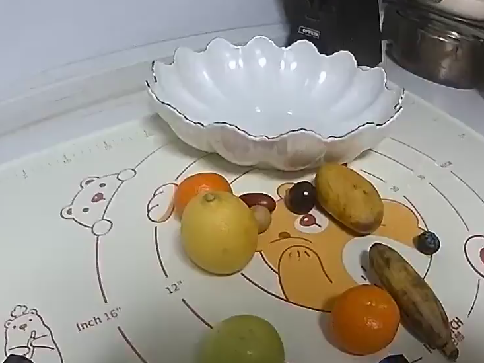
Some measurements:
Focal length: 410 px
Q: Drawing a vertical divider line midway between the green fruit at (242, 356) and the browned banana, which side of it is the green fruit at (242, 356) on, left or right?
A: Left
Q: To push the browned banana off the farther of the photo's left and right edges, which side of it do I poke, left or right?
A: Right
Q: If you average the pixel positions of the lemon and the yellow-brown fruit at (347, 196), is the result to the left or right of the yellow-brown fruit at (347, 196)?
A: Left
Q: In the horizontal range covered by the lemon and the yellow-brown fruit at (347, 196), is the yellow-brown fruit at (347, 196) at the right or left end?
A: Right
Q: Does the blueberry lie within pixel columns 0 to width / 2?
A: No
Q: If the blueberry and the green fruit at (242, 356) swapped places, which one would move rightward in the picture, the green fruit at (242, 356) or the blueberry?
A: The green fruit
